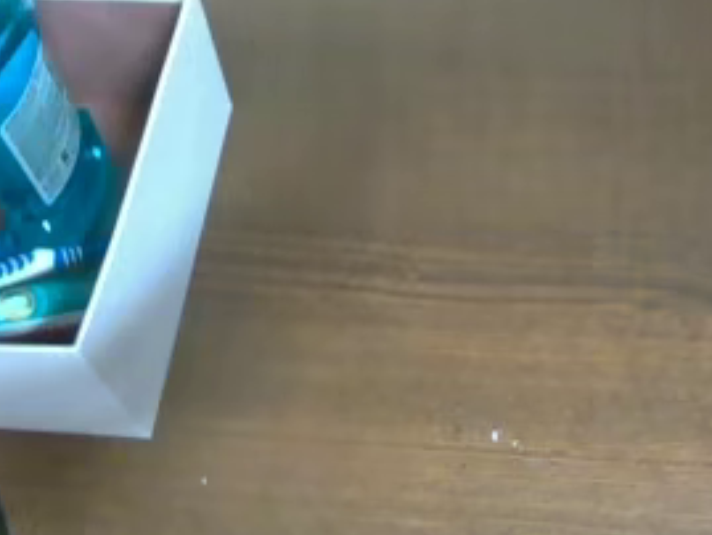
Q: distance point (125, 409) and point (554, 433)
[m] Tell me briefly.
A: Roughly 0.180 m.
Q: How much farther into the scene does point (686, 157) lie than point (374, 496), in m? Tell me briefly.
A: Looks like 0.071 m.
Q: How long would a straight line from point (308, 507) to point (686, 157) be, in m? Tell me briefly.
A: Around 0.258 m.
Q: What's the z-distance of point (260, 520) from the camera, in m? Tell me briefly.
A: Close to 0.366 m.
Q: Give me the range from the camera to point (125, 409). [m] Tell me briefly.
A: 0.361 m from the camera.
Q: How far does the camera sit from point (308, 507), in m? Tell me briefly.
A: Close to 0.367 m.
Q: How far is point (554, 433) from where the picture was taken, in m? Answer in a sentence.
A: I'd say 0.372 m.
